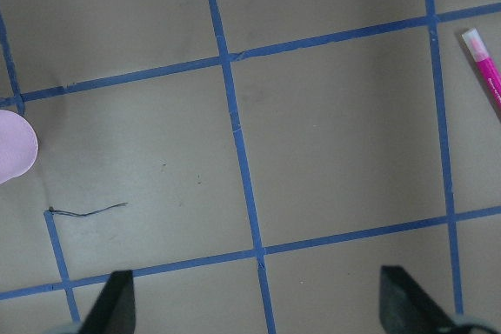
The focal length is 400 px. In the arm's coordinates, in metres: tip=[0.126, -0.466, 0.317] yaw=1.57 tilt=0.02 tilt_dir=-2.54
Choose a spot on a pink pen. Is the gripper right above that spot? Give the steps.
Pink pen: pixel (470, 37)
Spot straight below the gripper: (238, 154)
Gap right in the image ≈ 0.262 m
Gap up in the image ≈ 0.128 m
Image right, in the arm's axes = (cos(yaw), sin(yaw)) = (cos(1.57), sin(1.57)) = (0.001, 1.000)
Image up, in the arm's axes = (-sin(yaw), cos(yaw)) = (-1.000, 0.001)
Move = gap right * image right + gap up * image up = 0.262 * (0.001, 1.000) + 0.128 * (-1.000, 0.001) = (-0.128, 0.262) m
Goal = tip + move = (0.126, -0.466) + (-0.128, 0.262) = (-0.002, -0.204) m
Length of the move = sqrt((-0.128)^2 + 0.262^2) = 0.292 m
Lined up (within 0.02 m)? 0.292 >= 0.02, so no
